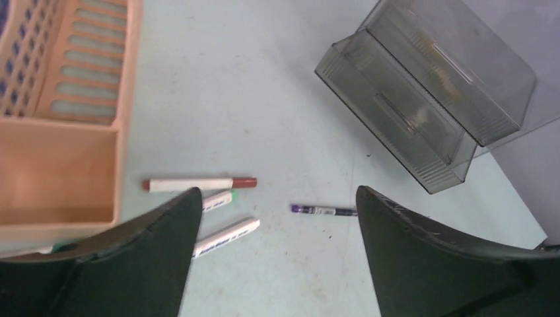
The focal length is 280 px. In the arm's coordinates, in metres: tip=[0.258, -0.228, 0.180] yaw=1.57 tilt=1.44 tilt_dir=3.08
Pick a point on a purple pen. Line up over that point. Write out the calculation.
Purple pen: pixel (298, 209)
Spot straight below the gripper: (208, 258)
Error right in the picture ≈ 0.099 m
Error up in the picture ≈ 0.064 m
Picture right, in the arm's axes = (cos(yaw), sin(yaw)) = (cos(1.57), sin(1.57)) = (0.001, 1.000)
Picture up, in the arm's axes = (-sin(yaw), cos(yaw)) = (-1.000, 0.001)
Move = error right · picture right + error up · picture up = 0.099 · (0.001, 1.000) + 0.064 · (-1.000, 0.001) = (-0.064, 0.099) m
Goal = tip + move = (0.258, -0.228) + (-0.064, 0.099) = (0.194, -0.129) m
Length of the move = √((-0.064)² + 0.099²) = 0.118 m
Already lined up (within 0.02 m)? 0.118 ≥ 0.02, so no
